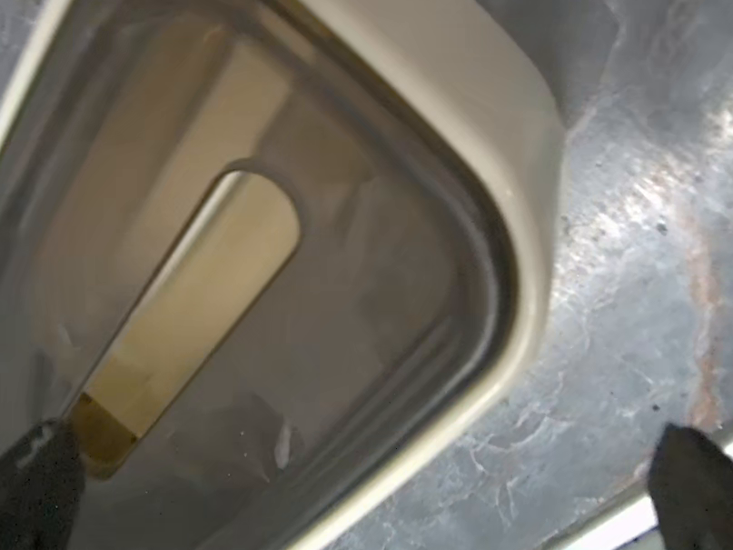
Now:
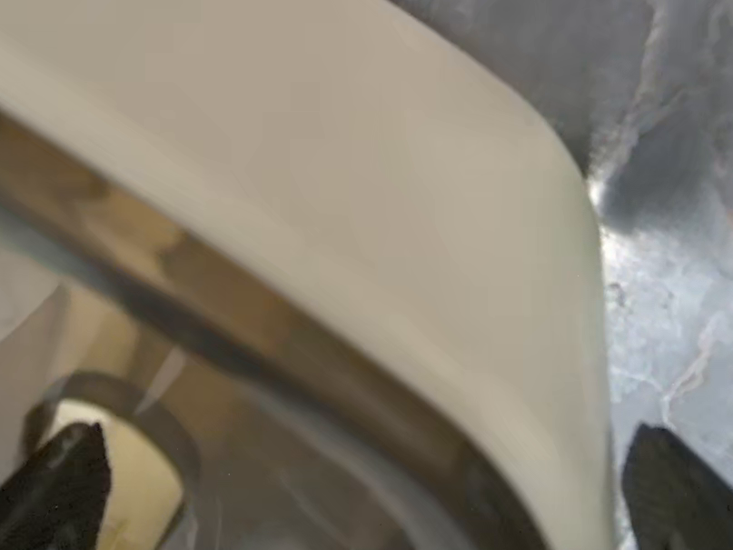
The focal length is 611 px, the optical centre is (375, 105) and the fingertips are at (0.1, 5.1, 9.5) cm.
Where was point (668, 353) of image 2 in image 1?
[593, 274]
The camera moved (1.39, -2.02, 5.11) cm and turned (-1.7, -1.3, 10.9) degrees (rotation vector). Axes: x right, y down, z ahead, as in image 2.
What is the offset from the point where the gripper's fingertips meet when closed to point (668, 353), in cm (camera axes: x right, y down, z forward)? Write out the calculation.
In image 1: (593, 274)
Lens distortion: small
Corrected for the turn = (593, 274) rotated by (1.7, 1.3, -10.9) degrees = (634, 211)
Parallax in y = 211 - 353 = -142 px
Pixels from centre = 211 - 105 = 106 px
Depth = (focal length * move down - pixels from centre * move ahead) / parallax = (611 * (-2.02) - 106 * 5.11) / (-142) = (-1234.22 - 541.66) / (-142) = -1775.88 / (-142) = 12.5 cm
Right of the camera ≈ 6.0 cm
Down from the camera ≈ 4.7 cm
Offset = (right, down, depth) - fingertips = (6.0, 4.7, 12.5) - (0.1, 5.1, 9.5) = (5.9, -0.4, 3.0) cm
Would closing now pinch that exact spot? no
